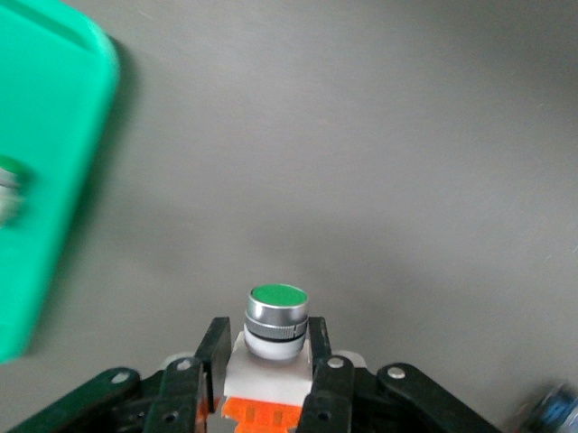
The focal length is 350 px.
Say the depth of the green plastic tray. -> 29.5 cm
